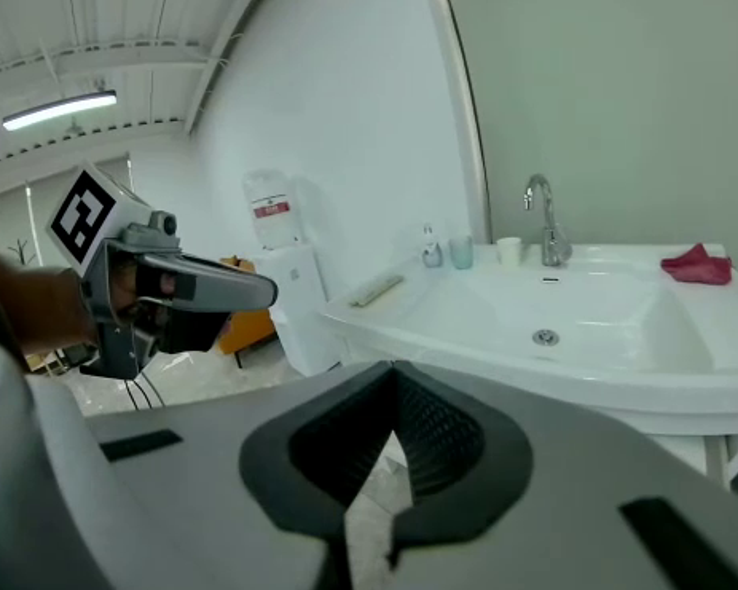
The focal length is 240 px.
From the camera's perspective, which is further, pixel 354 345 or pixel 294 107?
pixel 294 107

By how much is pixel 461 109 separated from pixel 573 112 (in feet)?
1.267

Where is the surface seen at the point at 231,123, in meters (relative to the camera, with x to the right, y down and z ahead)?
(-1.360, -1.540, 1.782)

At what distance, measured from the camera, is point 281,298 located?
136.6 centimetres

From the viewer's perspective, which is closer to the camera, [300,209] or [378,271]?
[378,271]

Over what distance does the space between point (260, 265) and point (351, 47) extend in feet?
4.127

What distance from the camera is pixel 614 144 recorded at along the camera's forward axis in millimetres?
418

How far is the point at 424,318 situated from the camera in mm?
601

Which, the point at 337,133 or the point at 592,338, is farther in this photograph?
the point at 337,133

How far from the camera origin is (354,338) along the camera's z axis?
56.3 cm

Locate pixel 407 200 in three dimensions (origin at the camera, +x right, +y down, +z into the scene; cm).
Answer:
(14.7, -37.0, 88.2)

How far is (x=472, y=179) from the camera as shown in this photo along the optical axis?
2.405 feet

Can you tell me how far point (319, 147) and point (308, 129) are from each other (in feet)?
0.472

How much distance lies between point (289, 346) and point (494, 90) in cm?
175.8

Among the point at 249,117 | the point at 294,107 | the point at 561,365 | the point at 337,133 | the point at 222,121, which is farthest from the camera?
the point at 222,121

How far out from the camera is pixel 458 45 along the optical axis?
56.3cm

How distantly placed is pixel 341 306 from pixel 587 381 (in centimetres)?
55.9

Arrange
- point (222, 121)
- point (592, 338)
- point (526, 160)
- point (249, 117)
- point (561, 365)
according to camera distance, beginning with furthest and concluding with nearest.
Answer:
1. point (222, 121)
2. point (249, 117)
3. point (526, 160)
4. point (592, 338)
5. point (561, 365)

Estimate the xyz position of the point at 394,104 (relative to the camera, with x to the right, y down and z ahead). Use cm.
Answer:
(8.1, -71.4, 72.7)

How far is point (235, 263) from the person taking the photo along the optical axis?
259.3cm

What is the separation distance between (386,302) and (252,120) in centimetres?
186.0

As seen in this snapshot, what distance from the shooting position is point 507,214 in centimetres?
77.2

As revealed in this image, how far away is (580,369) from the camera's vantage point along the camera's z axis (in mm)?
252
